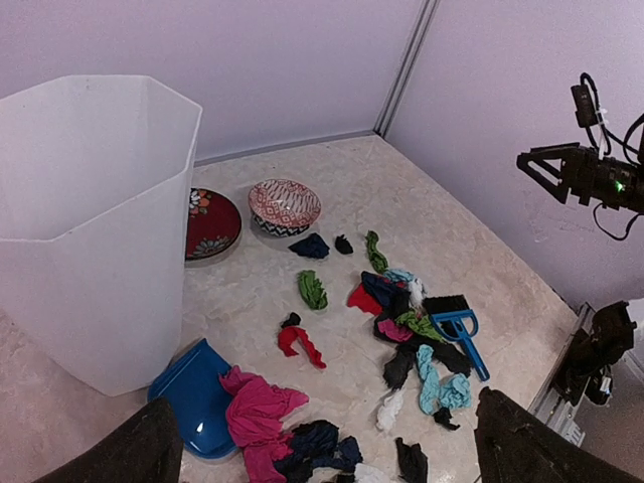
Q: Of the pink wad seen at <257, 413> and the brush seen at <458, 326>, which lies nearer to the camera?
a: the pink wad b: the brush
A: a
Q: So which is further, the red scrap seen at <288, 337> or the surface at <346, 125>?
a: the red scrap seen at <288, 337> b: the surface at <346, 125>
A: b
Q: Answer this for the image: the surface at <96, 383> closer to the camera than the surface at <565, 246>?
a: No b: Yes
A: b
Q: What's the depth of the surface at <628, 203> in this frame?
a: 712 mm b: 474 mm c: 316 mm d: 211 mm
A: c
Q: Depth order question: does the surface at <55, 348> come after the surface at <524, 72> going away from the camera?
a: No b: Yes
A: a
